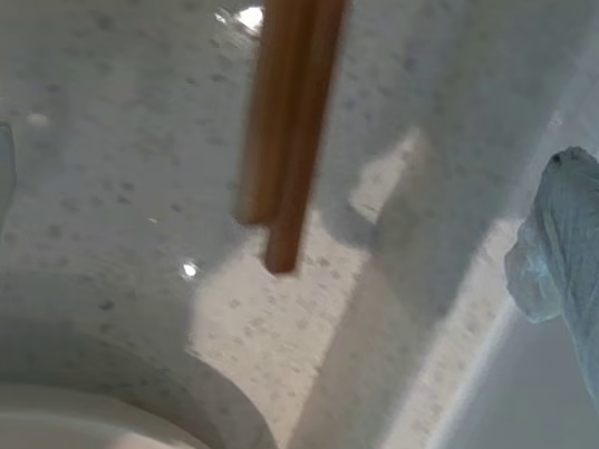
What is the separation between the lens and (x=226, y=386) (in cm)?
22.0

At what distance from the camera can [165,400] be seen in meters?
0.218

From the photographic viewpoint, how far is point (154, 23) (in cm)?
16.6

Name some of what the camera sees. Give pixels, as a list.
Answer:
- chopsticks (306, 22)

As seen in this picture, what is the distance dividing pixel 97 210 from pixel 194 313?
43 millimetres

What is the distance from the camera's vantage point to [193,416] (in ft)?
0.729

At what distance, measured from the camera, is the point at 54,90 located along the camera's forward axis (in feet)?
0.548

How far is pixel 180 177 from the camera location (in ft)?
0.612

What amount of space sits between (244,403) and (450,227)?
0.087 metres

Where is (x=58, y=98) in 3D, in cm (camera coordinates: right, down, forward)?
(-5.9, -3.1, 16.9)

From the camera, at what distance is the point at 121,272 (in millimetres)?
194

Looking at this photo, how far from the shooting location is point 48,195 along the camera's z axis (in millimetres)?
179

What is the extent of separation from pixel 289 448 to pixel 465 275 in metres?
0.091

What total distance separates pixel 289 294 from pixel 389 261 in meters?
0.031

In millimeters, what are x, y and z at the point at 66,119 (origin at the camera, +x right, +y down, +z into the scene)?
(-58, -26, 171)
